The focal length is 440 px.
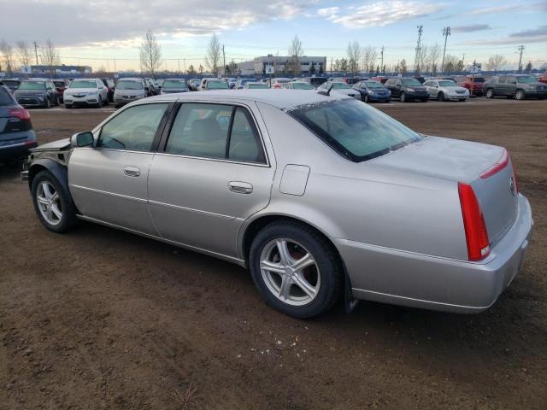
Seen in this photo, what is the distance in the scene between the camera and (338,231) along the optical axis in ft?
9.14

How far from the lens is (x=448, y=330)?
3.06 m

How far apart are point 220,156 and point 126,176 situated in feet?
3.53

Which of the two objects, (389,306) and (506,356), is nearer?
(506,356)

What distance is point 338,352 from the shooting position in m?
2.86

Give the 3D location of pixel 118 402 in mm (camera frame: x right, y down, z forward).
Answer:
(-874, 1115, 2459)

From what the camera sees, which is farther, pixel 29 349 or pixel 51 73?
pixel 51 73

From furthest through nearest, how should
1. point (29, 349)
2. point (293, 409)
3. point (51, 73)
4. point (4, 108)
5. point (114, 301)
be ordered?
1. point (51, 73)
2. point (4, 108)
3. point (114, 301)
4. point (29, 349)
5. point (293, 409)

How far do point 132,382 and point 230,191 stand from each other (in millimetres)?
1430

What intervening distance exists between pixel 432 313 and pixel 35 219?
480 centimetres

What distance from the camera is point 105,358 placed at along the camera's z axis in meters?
2.83

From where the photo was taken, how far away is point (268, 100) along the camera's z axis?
3.41 m

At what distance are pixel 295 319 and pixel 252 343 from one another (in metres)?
0.42

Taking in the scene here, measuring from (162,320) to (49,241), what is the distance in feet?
7.48

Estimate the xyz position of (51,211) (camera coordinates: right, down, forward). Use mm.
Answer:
(-2506, 72, 4930)

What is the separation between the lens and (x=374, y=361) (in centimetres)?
276

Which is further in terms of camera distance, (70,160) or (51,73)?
(51,73)

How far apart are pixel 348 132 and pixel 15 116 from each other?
6.64 metres

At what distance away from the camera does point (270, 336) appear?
3035 mm

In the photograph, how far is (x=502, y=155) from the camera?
10.5 ft

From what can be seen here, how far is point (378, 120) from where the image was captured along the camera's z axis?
3.75 meters

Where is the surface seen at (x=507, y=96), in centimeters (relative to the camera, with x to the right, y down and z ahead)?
(1635, -762, 3053)

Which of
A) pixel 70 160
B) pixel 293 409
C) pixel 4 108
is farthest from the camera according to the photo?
pixel 4 108
